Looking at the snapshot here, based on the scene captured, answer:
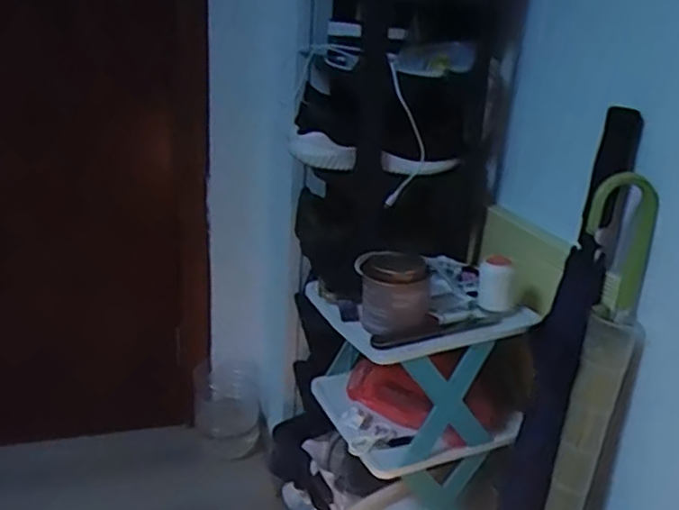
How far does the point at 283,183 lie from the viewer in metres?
1.378

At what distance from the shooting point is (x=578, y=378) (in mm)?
803

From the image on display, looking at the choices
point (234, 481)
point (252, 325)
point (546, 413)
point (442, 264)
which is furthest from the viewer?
point (252, 325)

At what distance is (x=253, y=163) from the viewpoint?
1361mm

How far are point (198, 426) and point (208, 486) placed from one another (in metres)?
0.175

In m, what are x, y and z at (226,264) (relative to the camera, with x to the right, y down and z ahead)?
(-0.246, 0.021, 1.438)

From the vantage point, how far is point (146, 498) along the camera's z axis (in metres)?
1.322

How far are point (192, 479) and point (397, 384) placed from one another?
2.103 feet

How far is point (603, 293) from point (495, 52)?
393 millimetres

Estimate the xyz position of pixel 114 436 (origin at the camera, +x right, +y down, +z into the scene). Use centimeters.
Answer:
(-49.4, 39.9, 145.2)

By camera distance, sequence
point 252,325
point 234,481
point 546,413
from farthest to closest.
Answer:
point 252,325 → point 234,481 → point 546,413

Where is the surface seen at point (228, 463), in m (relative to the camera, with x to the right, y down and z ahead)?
(-0.233, 0.436, 1.383)

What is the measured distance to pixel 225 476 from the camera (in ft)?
4.466

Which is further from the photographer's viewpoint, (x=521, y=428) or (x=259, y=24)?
(x=259, y=24)

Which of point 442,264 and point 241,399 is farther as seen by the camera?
point 241,399

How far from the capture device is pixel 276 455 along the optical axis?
1.283 m

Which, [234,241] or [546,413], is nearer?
[546,413]

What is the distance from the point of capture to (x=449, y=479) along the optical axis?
34.59 inches

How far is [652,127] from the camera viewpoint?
927mm

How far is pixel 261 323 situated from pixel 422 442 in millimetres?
708

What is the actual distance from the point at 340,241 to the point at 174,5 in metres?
0.501

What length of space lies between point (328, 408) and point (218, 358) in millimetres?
571

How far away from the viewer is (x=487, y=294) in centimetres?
86.7
